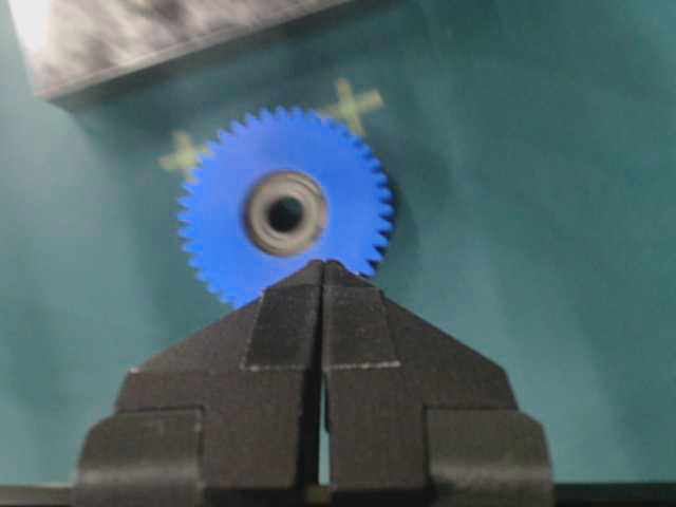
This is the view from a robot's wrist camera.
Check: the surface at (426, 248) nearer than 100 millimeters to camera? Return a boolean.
False
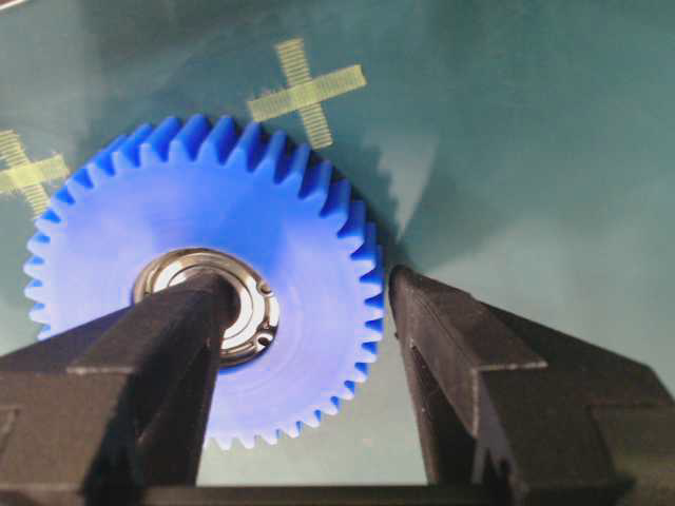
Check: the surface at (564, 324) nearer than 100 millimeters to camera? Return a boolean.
False
